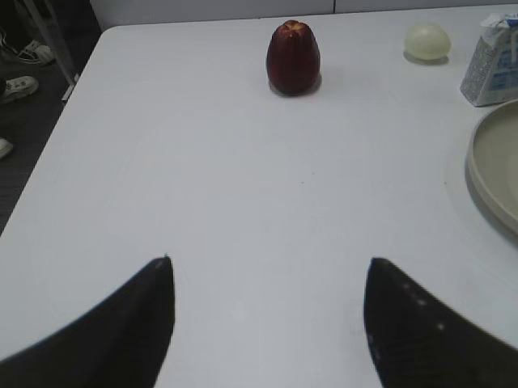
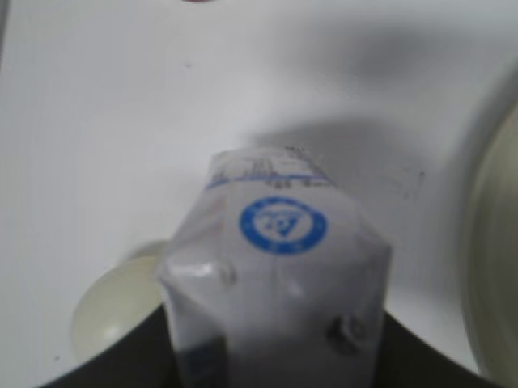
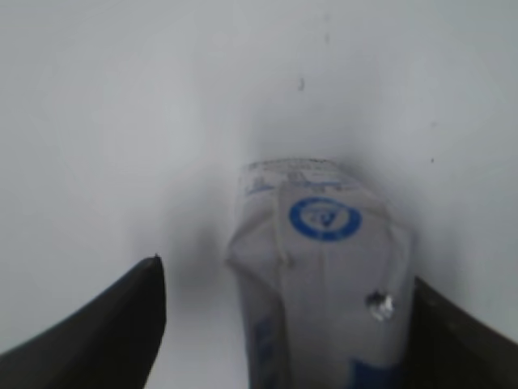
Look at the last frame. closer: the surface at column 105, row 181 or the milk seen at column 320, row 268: milk seen at column 320, row 268
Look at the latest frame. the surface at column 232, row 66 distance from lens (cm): 14.2
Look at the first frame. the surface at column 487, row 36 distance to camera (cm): 40.6
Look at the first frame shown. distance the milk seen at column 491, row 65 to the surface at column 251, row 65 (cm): 27.9
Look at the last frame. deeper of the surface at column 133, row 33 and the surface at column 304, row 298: surface at column 133, row 33
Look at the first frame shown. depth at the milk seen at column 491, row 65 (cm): 41.3
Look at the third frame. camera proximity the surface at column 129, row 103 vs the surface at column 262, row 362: surface at column 262, row 362
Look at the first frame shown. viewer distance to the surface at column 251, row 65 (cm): 53.4
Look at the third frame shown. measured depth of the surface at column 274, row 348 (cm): 8.0
